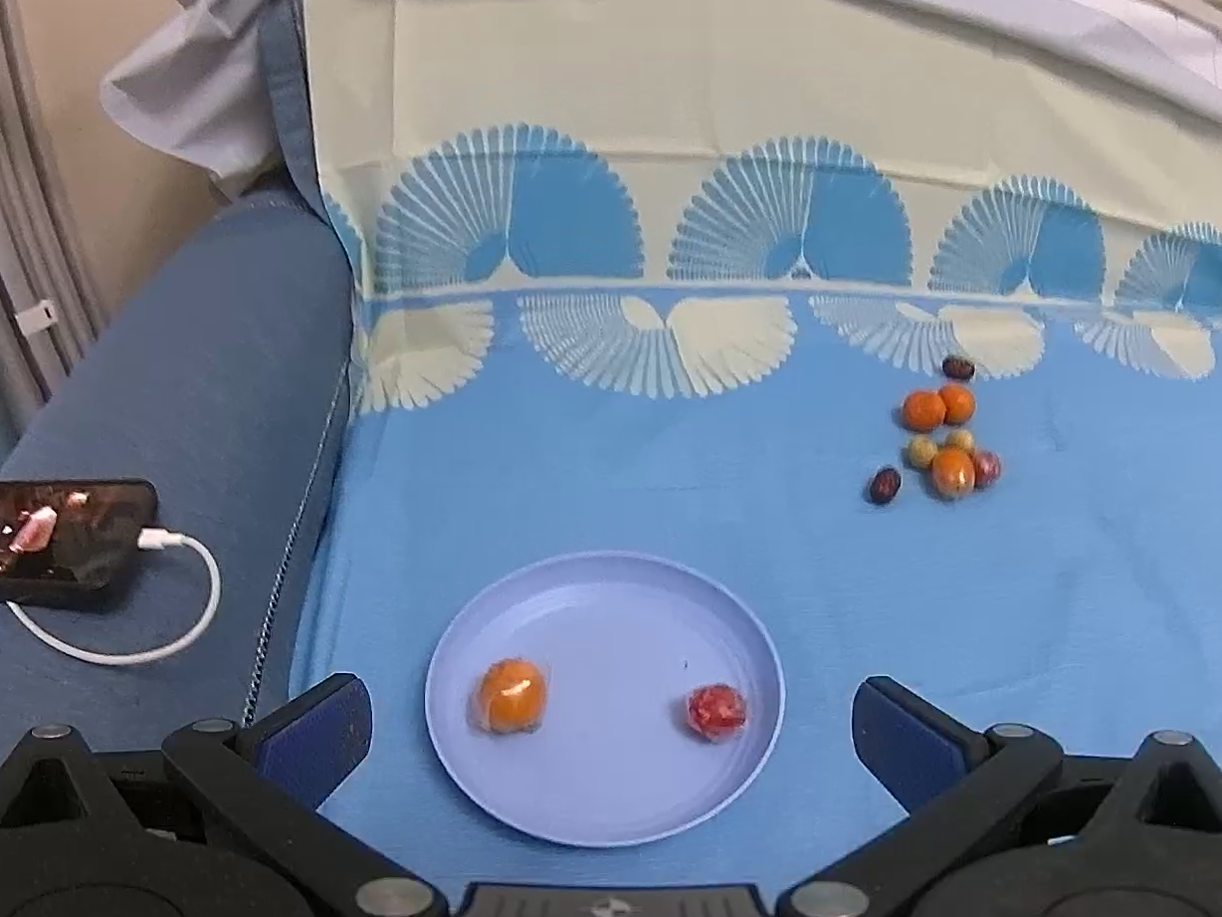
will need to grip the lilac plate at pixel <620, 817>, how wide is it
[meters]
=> 0.202
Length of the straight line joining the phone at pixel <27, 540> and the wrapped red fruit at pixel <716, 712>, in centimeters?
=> 37.1
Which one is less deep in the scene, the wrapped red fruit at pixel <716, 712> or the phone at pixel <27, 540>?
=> phone
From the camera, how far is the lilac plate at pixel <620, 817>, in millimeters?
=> 361
